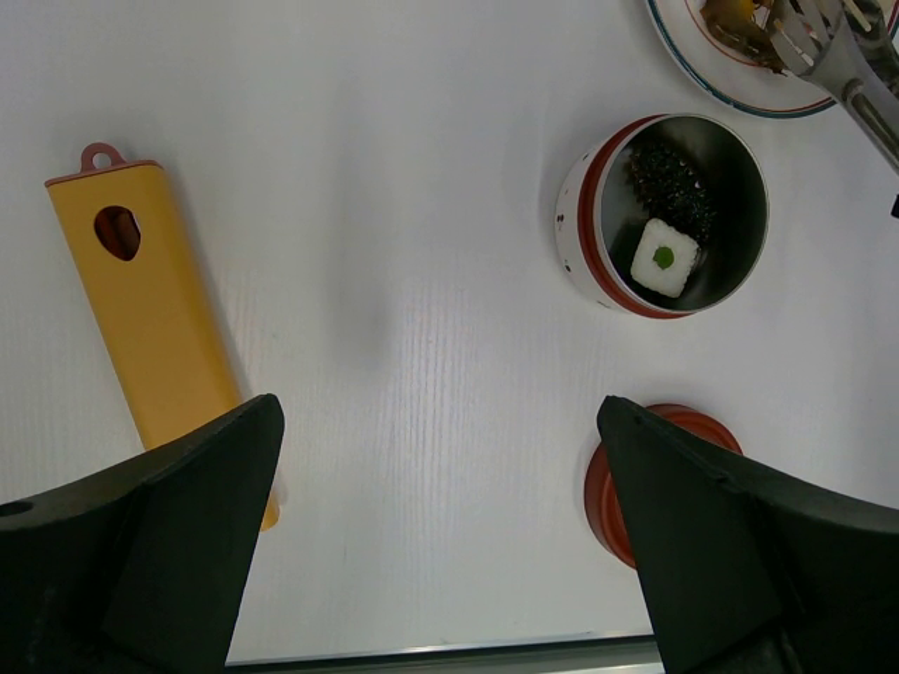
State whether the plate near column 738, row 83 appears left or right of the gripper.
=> right
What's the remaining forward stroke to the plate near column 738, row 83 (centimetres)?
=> 27.6
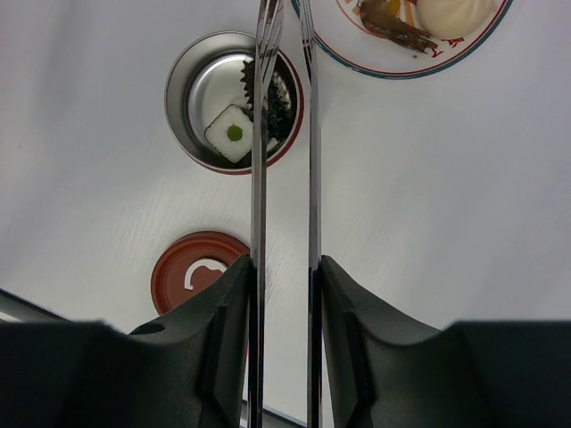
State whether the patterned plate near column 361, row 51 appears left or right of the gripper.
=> right
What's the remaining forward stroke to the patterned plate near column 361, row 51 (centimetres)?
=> 23.4
